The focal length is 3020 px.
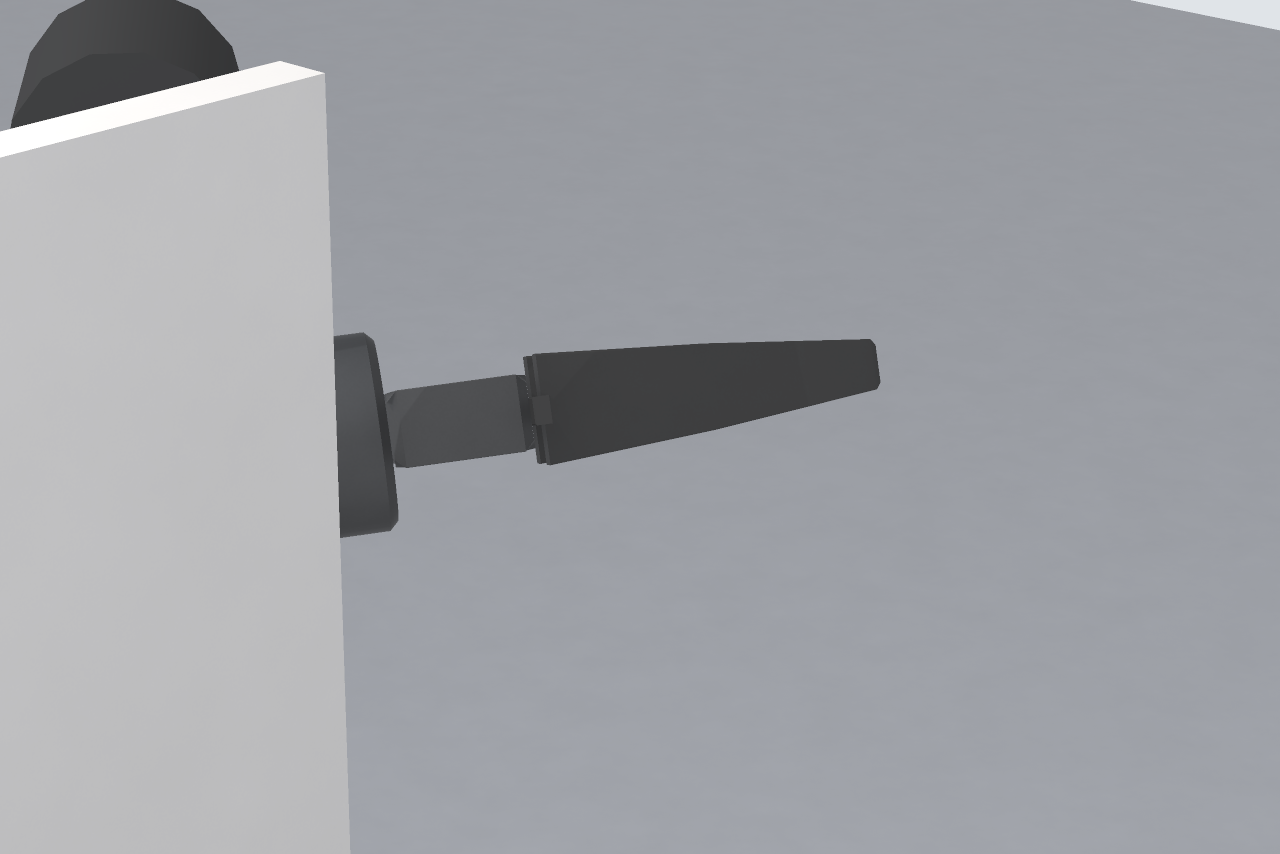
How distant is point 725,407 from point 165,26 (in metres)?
0.223

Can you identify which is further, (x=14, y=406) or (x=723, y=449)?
(x=723, y=449)

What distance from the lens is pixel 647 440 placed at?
100.8cm

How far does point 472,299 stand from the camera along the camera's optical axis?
416.4cm

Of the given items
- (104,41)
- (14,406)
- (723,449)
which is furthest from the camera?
(723,449)

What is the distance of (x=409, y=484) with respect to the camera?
3.562m

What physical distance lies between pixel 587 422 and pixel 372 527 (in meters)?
0.080

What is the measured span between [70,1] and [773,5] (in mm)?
1326

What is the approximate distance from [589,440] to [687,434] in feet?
0.110

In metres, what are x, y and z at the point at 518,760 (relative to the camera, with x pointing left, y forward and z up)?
(0.118, 2.934, -0.324)

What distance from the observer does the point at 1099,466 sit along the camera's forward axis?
3629mm

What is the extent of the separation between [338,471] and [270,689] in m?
0.082

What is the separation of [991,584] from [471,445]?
2.389m

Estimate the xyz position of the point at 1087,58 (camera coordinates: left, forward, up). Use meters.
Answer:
(-0.795, 5.366, 0.655)

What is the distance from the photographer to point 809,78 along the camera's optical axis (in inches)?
205.89

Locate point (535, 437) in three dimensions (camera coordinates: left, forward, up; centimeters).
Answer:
(3.6, 104.6, -0.4)

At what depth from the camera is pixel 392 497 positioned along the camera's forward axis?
39.26 inches

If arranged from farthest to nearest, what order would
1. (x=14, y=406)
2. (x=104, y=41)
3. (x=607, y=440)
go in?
1. (x=607, y=440)
2. (x=104, y=41)
3. (x=14, y=406)

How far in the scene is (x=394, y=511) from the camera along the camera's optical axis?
3.292ft

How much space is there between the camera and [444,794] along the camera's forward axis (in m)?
2.870

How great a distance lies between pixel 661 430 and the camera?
1009 millimetres

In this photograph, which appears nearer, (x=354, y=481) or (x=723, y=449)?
(x=354, y=481)
